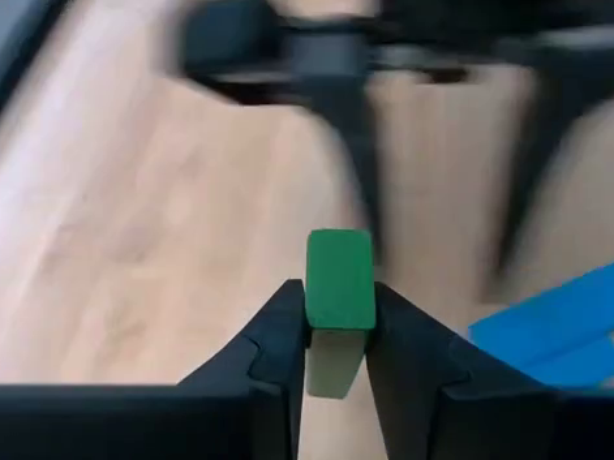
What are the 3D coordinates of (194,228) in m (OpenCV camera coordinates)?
(-0.069, -0.001, 0.258)

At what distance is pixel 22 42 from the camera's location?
1.230ft

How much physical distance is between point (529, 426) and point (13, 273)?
0.316 m

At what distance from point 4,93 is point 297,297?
395mm

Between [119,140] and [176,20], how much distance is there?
19.1cm

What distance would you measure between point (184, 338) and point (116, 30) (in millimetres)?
297

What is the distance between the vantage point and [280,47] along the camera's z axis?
13.8 cm

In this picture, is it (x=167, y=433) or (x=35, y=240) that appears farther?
(x=35, y=240)

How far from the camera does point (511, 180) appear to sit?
0.432 ft

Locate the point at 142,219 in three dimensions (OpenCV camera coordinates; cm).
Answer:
(-10.6, -0.7, 26.9)

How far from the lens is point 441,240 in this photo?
0.728 feet

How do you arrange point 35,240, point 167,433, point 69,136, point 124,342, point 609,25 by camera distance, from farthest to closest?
point 69,136
point 35,240
point 124,342
point 609,25
point 167,433

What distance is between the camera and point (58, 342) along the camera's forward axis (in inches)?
9.52

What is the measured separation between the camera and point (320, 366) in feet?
0.346

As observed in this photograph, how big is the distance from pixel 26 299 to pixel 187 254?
0.110m

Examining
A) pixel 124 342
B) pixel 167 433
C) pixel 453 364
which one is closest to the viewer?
pixel 167 433

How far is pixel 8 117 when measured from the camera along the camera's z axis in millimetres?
349

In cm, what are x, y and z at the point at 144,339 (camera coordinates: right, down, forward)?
(-9.1, 6.1, 23.1)

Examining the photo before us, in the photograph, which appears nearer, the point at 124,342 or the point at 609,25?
the point at 609,25

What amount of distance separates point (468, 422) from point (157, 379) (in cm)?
20.2

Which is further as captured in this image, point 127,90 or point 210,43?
point 127,90

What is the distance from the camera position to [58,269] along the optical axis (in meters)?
0.266

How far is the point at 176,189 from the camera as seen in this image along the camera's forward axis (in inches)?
10.83
